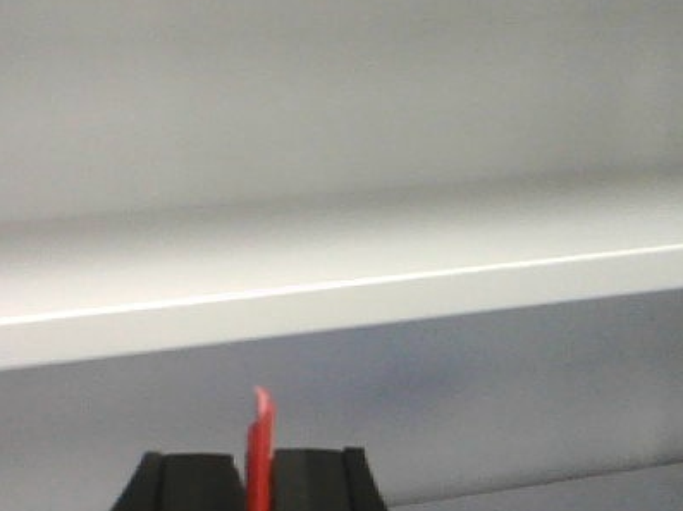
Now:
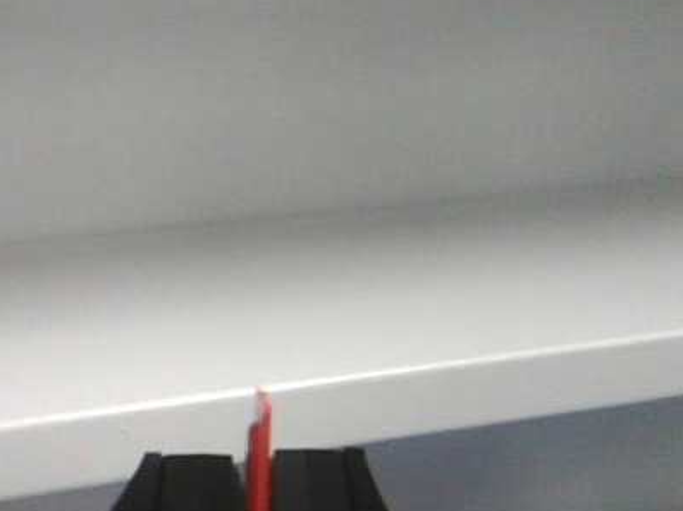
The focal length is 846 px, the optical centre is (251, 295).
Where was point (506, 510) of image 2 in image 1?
[467, 451]
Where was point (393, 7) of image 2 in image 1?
[368, 26]
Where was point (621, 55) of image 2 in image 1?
[564, 66]
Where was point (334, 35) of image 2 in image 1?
[319, 49]
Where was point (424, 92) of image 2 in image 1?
[395, 96]
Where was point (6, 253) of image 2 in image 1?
[50, 227]
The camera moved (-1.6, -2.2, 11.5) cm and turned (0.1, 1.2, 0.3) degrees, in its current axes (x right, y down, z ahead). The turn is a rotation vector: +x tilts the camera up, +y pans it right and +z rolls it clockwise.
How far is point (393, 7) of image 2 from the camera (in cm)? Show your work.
In image 1: (368, 26)
Lens distortion: small
Corrected for the turn = (368, 26) rotated by (-0.1, -1.2, -0.3) degrees = (349, 28)
Shift in x = 349 − 393 = -44 px
Pixels from centre = 349 − 251 = 98 px
Depth = (focal length × move right − pixels from centre × move ahead) / shift = (846 × (-1.6) − 98 × 11.5) / (-44) = (-1353.6 − 1127) / (-44) = -2480.6 / (-44) = 56.4 cm
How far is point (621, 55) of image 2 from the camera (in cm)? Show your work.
In image 1: (564, 66)
Lens distortion: small
Corrected for the turn = (564, 66) rotated by (-0.1, -1.2, -0.3) degrees = (543, 68)
Shift in x = 543 − 621 = -78 px
Pixels from centre = 543 − 251 = 292 px
Depth = (focal length × move right − pixels from centre × move ahead) / shift = (846 × (-1.6) − 292 × 11.5) / (-78) = (-1353.6 − 3358) / (-78) = -4711.6 / (-78) = 60.4 cm
